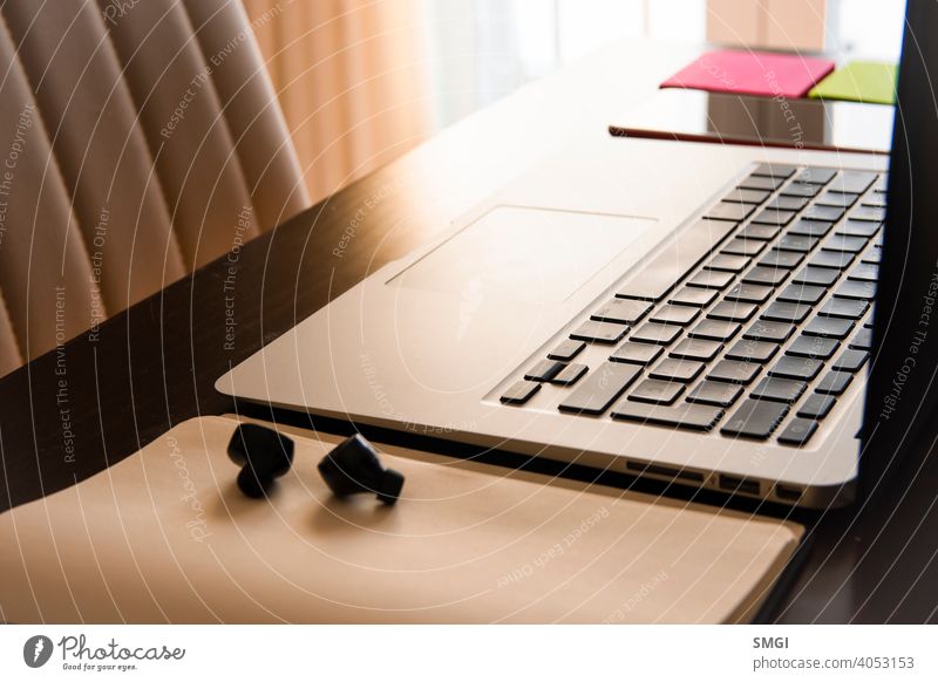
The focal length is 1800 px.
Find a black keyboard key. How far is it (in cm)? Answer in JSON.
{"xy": [675, 260], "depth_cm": 74.2}
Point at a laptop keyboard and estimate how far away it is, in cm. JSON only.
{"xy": [740, 315], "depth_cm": 68.2}
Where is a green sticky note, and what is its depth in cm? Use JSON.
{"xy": [860, 83], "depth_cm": 93.2}
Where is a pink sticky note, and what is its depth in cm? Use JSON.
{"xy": [752, 74], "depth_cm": 96.5}
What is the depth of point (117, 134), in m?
0.949
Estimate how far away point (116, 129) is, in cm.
94.8
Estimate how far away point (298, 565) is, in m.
0.574
